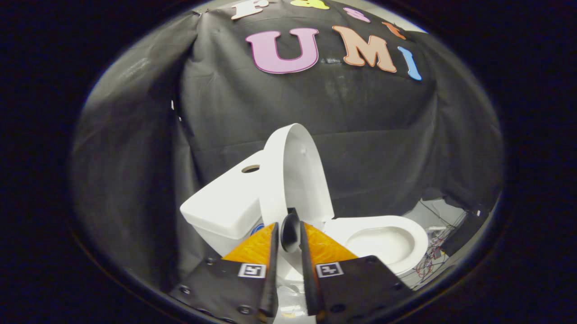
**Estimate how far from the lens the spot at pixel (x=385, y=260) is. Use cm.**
It's roughly 34.8 cm from the lens.

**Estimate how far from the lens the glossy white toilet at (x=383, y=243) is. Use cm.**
It's roughly 41.5 cm from the lens.

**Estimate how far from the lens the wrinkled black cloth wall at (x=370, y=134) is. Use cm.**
It's roughly 63.6 cm from the lens.

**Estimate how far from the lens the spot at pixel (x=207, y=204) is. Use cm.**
It's roughly 18.6 cm from the lens.

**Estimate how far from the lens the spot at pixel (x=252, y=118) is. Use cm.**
It's roughly 55.5 cm from the lens.

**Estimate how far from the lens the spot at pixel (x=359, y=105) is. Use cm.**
It's roughly 57.0 cm from the lens.

